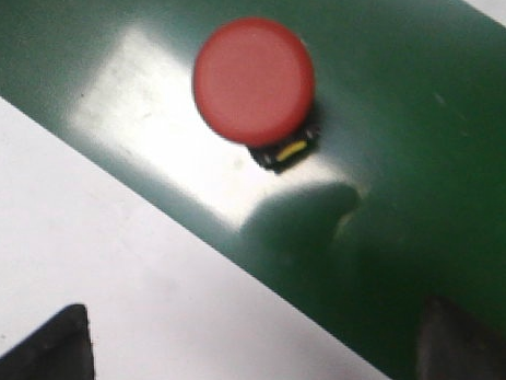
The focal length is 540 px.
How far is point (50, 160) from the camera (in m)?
0.319
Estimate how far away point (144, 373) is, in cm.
31.2
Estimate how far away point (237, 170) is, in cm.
23.7
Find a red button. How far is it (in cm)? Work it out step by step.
Pixel: (253, 70)
Opposite edges: (233, 140), (274, 21)
Size in pixels = sqrt((274 - 233)**2 + (140 - 21)**2) = 126 px
Physical size ~ 3.8 cm
Distance from the camera = focal length * physical size / size in pixels = 540 * 3.8 / 126 = 16.3 cm
